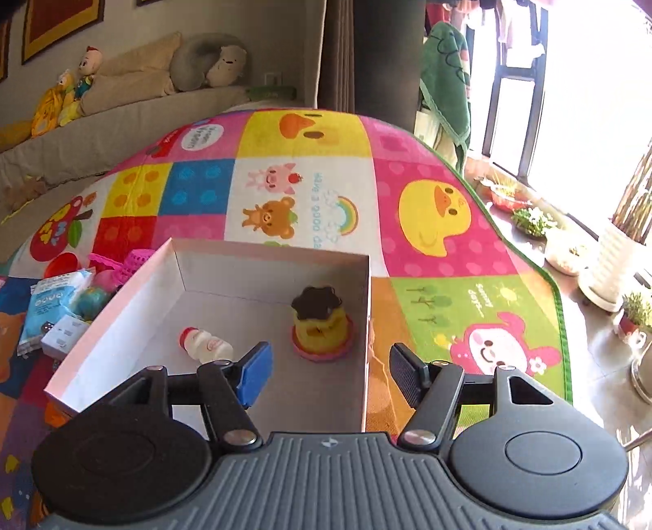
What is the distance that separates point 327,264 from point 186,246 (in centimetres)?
13.5

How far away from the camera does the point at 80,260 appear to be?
317mm

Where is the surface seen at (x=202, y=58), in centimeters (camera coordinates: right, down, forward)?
(-50.0, -85.7, 89.1)

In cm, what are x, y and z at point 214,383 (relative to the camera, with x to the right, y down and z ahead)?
(-3.3, 3.1, 7.9)

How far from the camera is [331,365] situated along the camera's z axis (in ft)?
0.790

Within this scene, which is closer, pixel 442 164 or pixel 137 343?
pixel 137 343

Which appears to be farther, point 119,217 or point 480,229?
point 480,229

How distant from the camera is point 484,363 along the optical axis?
0.859 feet

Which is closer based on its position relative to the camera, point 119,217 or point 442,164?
point 119,217

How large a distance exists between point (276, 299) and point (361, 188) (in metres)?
0.204

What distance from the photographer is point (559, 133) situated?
162.2 centimetres

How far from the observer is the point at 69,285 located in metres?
0.246

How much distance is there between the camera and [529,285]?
0.351m

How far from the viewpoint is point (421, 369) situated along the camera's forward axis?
0.099m

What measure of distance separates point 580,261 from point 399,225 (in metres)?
1.622

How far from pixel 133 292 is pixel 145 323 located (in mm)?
34

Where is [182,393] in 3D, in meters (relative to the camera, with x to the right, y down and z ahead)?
(-0.045, 0.036, 0.080)

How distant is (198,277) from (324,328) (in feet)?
0.453

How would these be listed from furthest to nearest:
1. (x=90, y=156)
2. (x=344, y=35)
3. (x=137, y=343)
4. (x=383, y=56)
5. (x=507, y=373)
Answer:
(x=90, y=156), (x=383, y=56), (x=344, y=35), (x=137, y=343), (x=507, y=373)

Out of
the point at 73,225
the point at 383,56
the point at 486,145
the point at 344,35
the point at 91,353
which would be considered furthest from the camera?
the point at 486,145

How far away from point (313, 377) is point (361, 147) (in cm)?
34.3

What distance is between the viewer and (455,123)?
1143 millimetres

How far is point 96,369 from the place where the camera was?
169mm
